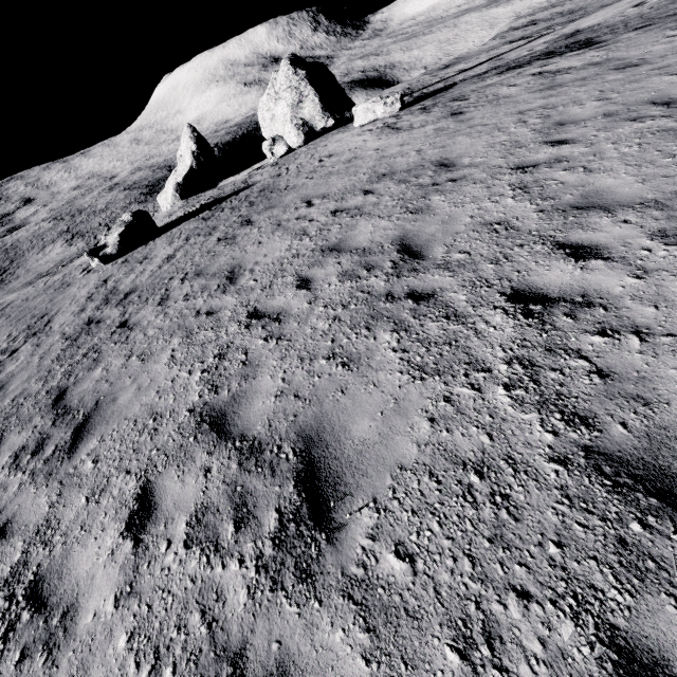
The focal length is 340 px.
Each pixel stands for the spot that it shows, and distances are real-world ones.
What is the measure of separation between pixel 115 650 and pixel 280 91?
1238 inches

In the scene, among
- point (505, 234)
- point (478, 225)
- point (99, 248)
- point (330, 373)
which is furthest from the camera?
point (99, 248)

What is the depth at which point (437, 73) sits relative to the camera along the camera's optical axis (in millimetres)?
43188

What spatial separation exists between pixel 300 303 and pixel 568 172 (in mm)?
5014

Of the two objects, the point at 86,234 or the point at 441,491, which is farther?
the point at 86,234

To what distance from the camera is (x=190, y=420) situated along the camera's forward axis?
4344 millimetres

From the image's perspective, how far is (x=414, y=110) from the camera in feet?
55.5

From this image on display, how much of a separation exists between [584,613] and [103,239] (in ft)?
60.0

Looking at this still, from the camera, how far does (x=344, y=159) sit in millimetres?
13461

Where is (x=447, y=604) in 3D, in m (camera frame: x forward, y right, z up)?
(2.14, 0.69, -1.68)

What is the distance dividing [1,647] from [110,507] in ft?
3.97

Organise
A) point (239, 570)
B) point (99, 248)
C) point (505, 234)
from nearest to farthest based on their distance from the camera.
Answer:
point (239, 570) < point (505, 234) < point (99, 248)

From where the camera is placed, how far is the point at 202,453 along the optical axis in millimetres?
3836

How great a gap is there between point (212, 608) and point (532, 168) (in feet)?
26.0

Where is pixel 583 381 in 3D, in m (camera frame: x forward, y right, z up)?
(2.93, 2.12, -0.37)

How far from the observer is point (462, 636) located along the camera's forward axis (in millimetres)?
2014

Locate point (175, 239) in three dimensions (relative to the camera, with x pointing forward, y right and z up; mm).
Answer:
(13164, -6356, 3846)

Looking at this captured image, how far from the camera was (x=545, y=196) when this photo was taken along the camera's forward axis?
5422 mm

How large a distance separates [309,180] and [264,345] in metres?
9.77

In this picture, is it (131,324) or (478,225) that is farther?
(131,324)

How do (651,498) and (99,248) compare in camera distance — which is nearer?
(651,498)

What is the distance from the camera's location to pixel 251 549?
9.29 feet

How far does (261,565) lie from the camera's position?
8.88ft
